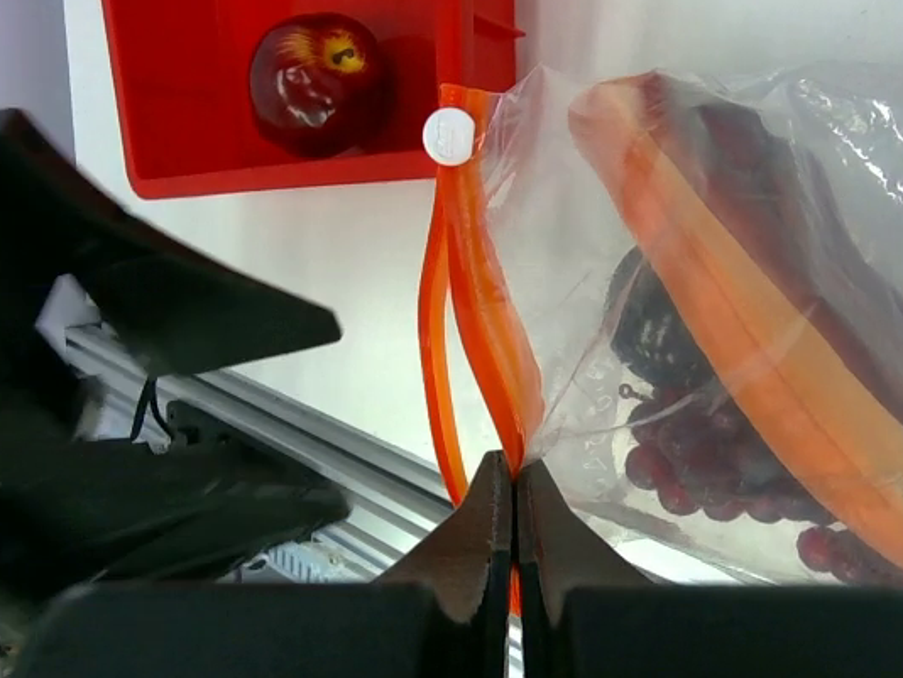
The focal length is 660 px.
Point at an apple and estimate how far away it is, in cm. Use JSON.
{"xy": [318, 78], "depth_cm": 35.2}
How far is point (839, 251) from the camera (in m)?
0.260
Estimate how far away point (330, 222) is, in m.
0.463
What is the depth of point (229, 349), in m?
0.235
